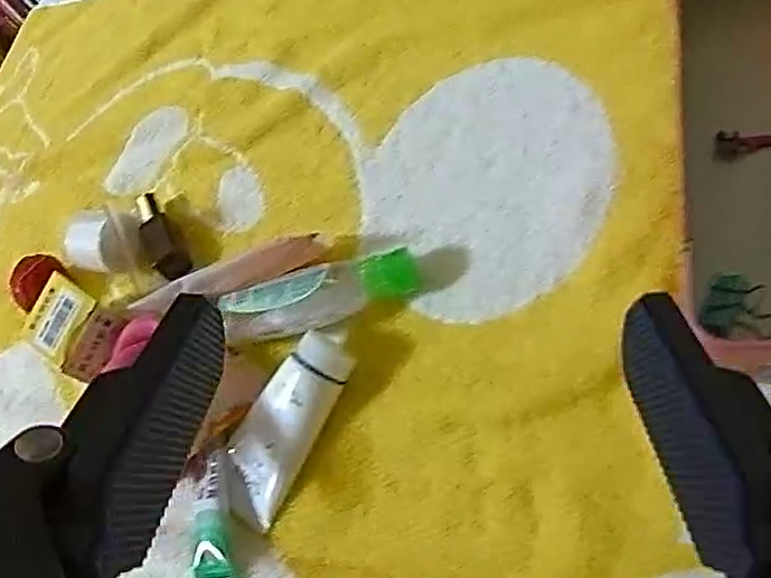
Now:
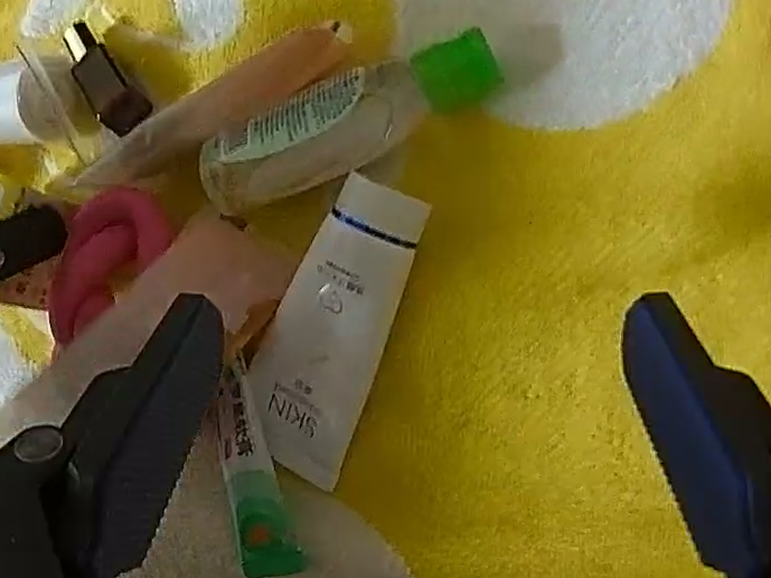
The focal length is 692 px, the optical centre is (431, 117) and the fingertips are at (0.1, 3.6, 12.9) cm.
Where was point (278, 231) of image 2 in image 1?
[258, 360]
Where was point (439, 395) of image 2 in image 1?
[343, 481]
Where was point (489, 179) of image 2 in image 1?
[398, 348]
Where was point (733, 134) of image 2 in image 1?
[568, 337]
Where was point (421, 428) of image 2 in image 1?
[328, 501]
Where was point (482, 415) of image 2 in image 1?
[369, 498]
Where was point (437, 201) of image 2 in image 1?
[362, 357]
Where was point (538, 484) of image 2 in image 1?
[396, 549]
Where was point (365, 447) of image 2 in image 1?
[290, 508]
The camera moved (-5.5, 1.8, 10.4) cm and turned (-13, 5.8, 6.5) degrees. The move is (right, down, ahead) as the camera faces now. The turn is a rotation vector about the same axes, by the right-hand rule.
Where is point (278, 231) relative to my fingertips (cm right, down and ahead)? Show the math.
In image 1: (258, 360)
Lens distortion: too large to triangulate
Depth by eye: about 20.9 cm
Right of the camera: about -4.8 cm
Down from the camera: about 3.5 cm
From the fingertips = (right, down, depth) - fingertips = (-4.8, 3.5, 20.9) - (0.1, 3.6, 12.9) = (-4.9, -0.1, 8.0) cm
Between the fingers? no
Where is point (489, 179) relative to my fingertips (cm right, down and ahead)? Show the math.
In image 1: (398, 348)
Lens distortion: small
Without the rotation = (398, 348) rotated by (13, -5.8, -6.5) degrees = (347, 190)
Parallax in x = 347 - 489 = -142 px
Pixels from centre = 347 - 431 = -84 px
Depth = (focal length * move right - pixels from centre * move ahead) / parallax = (692 * (-5.5) - (-84) * 10.4) / (-142) = (-3806 - (-873.6)) / (-142) = -2932.4 / (-142) = 20.7 cm
Right of the camera = (x - centre x) * depth / focal length = (489 - 431) * 20.7 / 692 = 1.7 cm
Down from the camera = (y - centre y) * depth / focal length = (179 - 117) * 20.7 / 692 = 1.9 cm
From the fingertips = (right, down, depth) - fingertips = (1.7, 1.9, 20.7) - (0.1, 3.6, 12.9) = (1.6, -1.7, 7.8) cm
Between the fingers? no
